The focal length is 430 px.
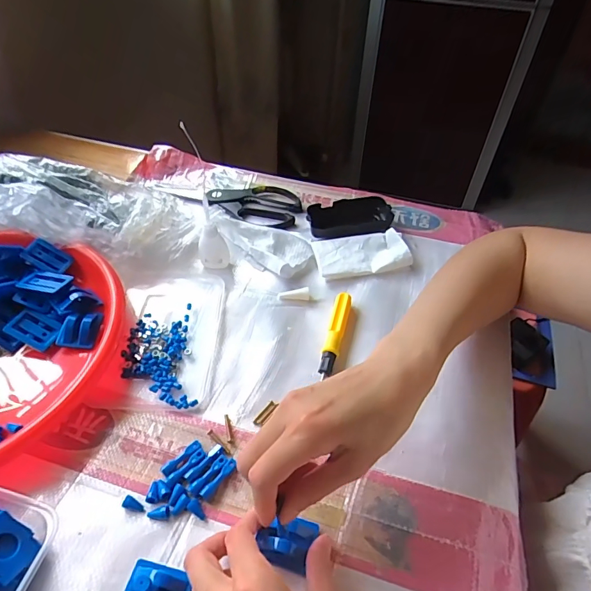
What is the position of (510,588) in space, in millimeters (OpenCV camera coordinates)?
(152, 207, 301)

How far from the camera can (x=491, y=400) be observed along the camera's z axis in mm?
400

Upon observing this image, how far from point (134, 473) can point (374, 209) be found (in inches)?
16.89

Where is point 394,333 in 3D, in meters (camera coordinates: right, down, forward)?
(0.080, 0.031, 0.344)

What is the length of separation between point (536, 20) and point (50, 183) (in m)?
2.261

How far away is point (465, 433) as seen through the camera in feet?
1.249

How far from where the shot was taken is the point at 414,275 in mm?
528

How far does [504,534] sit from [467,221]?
408mm

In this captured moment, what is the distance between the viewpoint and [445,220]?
604 mm

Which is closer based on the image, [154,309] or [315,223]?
[154,309]

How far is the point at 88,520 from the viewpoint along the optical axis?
0.326 metres

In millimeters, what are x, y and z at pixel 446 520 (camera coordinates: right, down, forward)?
(117, 173, 329)

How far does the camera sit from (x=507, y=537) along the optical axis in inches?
12.78

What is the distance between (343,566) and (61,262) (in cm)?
41.6

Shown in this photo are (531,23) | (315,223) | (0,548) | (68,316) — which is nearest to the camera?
(0,548)

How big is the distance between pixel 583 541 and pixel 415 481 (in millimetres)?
127

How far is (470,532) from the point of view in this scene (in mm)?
323

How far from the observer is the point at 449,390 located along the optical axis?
0.403 meters

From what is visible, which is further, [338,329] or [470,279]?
[338,329]

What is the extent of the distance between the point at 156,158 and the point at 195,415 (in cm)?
44.1

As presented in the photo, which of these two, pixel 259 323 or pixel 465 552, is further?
pixel 259 323

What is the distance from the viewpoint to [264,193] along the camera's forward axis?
0.621 meters

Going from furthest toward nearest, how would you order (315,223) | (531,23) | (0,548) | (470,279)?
(531,23)
(315,223)
(470,279)
(0,548)
